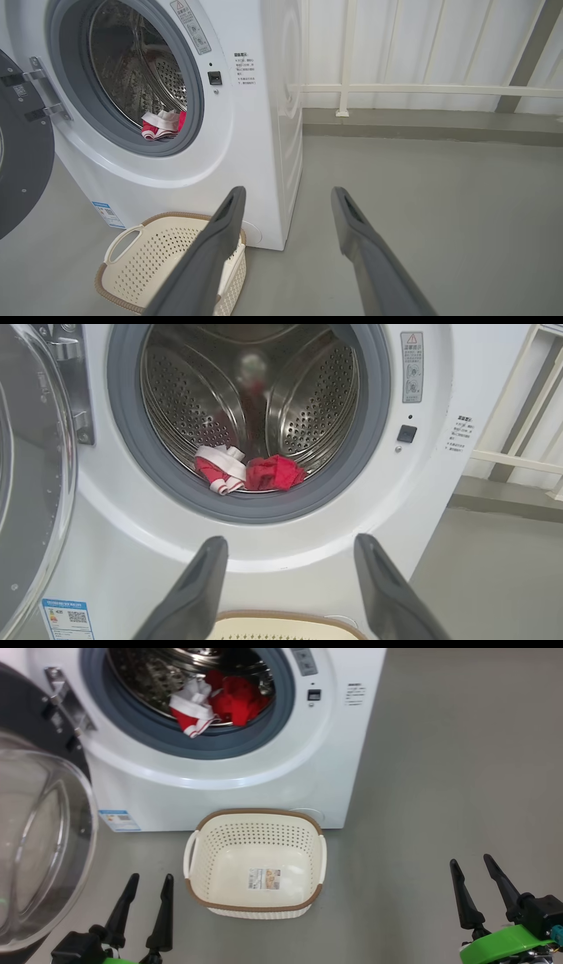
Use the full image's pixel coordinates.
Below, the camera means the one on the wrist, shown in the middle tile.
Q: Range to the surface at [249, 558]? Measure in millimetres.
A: 496
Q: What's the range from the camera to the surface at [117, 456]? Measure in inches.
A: 15.8
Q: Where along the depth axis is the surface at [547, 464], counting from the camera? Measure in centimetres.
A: 132.9
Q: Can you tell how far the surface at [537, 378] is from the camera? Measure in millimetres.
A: 1232
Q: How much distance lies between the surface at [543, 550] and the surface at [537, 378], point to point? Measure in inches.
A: 26.5
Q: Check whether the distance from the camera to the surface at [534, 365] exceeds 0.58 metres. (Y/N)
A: Y.
